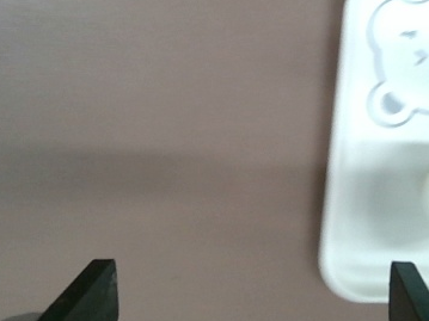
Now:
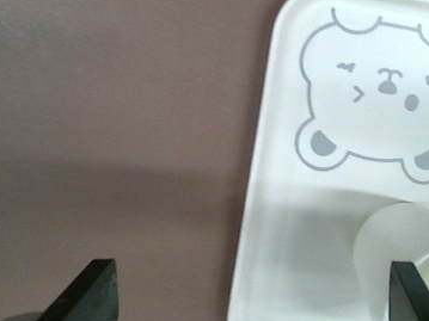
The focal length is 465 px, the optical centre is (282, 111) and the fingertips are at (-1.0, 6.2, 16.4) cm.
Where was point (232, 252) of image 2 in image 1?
[319, 204]
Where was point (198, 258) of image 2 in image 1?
[290, 211]
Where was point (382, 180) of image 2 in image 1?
out of view
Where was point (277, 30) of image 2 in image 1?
[348, 7]
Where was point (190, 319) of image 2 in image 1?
[288, 263]
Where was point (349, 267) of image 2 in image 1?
[423, 209]
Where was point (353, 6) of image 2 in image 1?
out of view
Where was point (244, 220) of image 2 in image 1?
[327, 176]
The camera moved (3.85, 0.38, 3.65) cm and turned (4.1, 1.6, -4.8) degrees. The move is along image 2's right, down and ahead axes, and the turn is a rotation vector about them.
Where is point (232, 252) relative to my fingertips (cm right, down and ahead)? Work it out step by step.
Same point in image 1: (319, 204)
Lens distortion: small
Corrected for the turn = (319, 204) rotated by (-4.1, -1.6, 4.8) degrees = (297, 241)
Shift in x = 297 - 232 = 65 px
Pixels from centre = 297 - 282 = 15 px
Depth = (focal length × move right - pixels from centre × move ahead) / shift = (465 × 3.85 - 15 × 3.65) / 65 = (1790.25 - 54.75) / 65 = 1735.5 / 65 = 26.7 cm
Right of the camera = (x - centre x) × depth / focal length = (232 - 282) × 26.7 / 465 = -2.9 cm
Down from the camera = (y - centre y) × depth / focal length = (252 - 111) × 26.7 / 465 = 8.1 cm
From the fingertips = (right, down, depth) - fingertips = (-2.9, 8.1, 26.7) - (-1.0, 6.2, 16.4) = (-1.9, 1.9, 10.3) cm
If I closed now, would that point be between the fingertips? no
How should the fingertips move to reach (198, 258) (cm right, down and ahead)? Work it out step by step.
Same point in image 1: (290, 211)
Lens distortion: small
Corrected for the turn = (290, 211) rotated by (-4.1, -1.6, 4.8) degrees = (267, 246)
Shift in x = 267 - 198 = 69 px
Pixels from centre = 267 - 282 = -15 px
Depth = (focal length × move right - pixels from centre × move ahead) / shift = (465 × 3.85 - (-15) × 3.65) / 69 = (1790.25 - (-54.75)) / 69 = 1845 / 69 = 26.7 cm
Right of the camera = (x - centre x) × depth / focal length = (198 - 282) × 26.7 / 465 = -4.8 cm
Down from the camera = (y - centre y) × depth / focal length = (258 - 111) × 26.7 / 465 = 8.4 cm
From the fingertips = (right, down, depth) - fingertips = (-4.8, 8.4, 26.7) - (-1.0, 6.2, 16.4) = (-3.8, 2.2, 10.3) cm
If I closed now, would that point be between the fingertips? no
